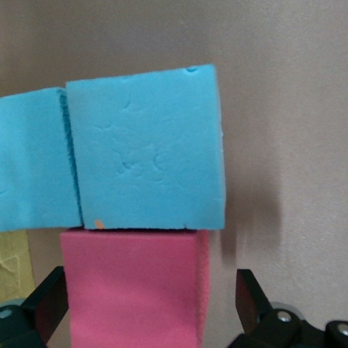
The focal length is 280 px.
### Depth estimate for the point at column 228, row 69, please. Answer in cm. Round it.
roughly 15 centimeters

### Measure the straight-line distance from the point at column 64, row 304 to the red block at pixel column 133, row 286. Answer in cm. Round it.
roughly 5 centimeters

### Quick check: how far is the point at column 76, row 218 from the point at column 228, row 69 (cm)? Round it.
roughly 11 centimeters

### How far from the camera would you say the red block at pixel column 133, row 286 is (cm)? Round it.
roughly 11 centimeters

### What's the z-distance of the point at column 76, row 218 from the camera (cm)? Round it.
roughly 12 centimeters

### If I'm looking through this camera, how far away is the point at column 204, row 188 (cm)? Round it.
roughly 10 centimeters

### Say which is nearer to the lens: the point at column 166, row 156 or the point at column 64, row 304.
the point at column 166, row 156

